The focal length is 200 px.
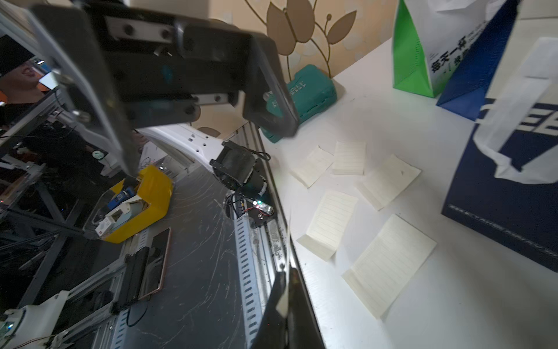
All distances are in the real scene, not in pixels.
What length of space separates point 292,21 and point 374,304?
2.199 ft

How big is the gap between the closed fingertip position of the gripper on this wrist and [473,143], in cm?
26.2

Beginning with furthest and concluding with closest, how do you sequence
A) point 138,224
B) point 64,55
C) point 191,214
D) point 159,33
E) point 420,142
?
point 138,224 → point 191,214 → point 420,142 → point 159,33 → point 64,55

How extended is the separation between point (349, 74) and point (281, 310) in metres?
0.68

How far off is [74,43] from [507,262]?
0.45 metres

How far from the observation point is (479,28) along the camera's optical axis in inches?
14.29

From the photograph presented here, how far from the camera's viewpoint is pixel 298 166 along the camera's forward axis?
1.670 ft

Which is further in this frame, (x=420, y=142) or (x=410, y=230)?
(x=420, y=142)

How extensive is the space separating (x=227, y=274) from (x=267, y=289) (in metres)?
0.11

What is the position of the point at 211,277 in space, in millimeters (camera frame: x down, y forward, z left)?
(231, 453, 167)

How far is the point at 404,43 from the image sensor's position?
1.330 feet

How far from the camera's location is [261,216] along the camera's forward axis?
0.46 m

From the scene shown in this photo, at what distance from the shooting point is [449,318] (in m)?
0.25

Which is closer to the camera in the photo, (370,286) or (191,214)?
(370,286)

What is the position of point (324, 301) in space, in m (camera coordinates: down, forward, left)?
(0.202, 0.325, -0.069)

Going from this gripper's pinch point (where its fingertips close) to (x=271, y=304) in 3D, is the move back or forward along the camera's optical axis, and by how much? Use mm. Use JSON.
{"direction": "back", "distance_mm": 23}

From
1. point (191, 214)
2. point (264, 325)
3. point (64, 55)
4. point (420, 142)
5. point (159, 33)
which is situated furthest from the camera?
point (191, 214)

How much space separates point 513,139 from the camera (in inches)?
7.55

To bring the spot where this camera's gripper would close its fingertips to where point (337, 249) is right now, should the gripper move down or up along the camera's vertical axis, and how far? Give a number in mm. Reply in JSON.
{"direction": "down", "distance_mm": 83}

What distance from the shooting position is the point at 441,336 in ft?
0.81

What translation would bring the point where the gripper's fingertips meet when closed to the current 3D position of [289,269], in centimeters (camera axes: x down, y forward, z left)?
(-0.5, 0.1, -0.2)

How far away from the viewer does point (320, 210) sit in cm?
41.3

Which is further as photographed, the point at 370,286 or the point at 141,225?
the point at 141,225

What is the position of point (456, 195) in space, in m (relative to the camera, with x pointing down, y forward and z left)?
(0.033, 0.277, -0.245)

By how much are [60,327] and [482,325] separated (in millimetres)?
1036

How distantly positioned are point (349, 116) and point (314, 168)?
0.17 m

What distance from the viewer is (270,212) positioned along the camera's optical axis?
45.4 cm
